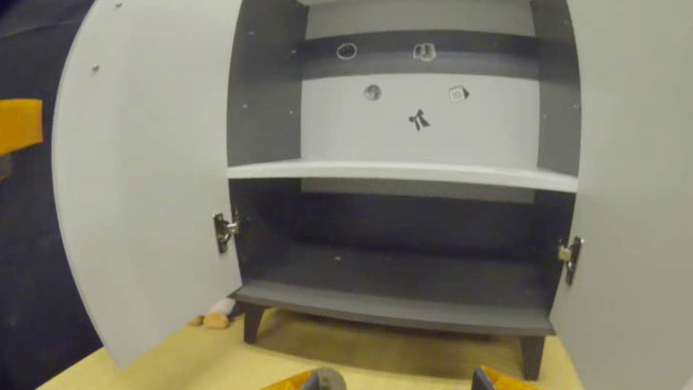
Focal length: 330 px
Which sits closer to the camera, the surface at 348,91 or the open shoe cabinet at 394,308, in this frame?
open shoe cabinet at 394,308
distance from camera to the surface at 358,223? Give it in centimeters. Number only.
65.7
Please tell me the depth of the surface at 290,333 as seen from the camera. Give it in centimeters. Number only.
50.2
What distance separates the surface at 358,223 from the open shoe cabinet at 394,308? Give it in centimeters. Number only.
29.7
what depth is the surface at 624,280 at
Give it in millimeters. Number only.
172
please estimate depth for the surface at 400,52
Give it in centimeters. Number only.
59.1
